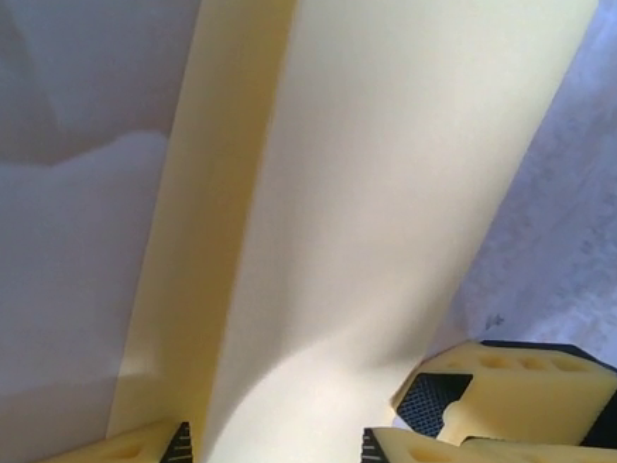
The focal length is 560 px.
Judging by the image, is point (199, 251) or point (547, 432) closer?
point (199, 251)

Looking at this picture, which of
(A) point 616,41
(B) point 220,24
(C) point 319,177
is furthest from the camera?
(A) point 616,41

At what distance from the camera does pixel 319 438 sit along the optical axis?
132 millimetres

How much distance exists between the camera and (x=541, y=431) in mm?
161

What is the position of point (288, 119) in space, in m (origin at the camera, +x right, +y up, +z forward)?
(-0.003, 0.016, 0.078)

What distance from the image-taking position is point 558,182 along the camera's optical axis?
16.8 cm

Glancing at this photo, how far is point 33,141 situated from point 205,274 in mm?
32

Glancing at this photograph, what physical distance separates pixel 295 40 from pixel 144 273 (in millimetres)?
36

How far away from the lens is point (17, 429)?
0.222 ft

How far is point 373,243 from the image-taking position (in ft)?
0.357

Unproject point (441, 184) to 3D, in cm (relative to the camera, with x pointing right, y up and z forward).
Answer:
(2.7, 1.0, 11.8)

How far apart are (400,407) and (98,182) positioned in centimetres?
11.7

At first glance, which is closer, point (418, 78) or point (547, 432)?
point (418, 78)

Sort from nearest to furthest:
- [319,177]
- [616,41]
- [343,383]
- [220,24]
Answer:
[220,24] → [319,177] → [343,383] → [616,41]

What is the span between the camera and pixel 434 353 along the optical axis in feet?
0.524

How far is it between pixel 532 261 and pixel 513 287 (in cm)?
1.1

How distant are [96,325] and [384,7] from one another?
6.0cm

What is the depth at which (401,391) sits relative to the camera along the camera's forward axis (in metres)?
0.153

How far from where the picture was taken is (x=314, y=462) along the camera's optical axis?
0.135 m

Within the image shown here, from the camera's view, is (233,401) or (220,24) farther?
(233,401)

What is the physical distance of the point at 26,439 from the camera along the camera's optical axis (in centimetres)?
6.9

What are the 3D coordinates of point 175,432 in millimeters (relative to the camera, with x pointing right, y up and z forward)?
(-20, -31, 83)
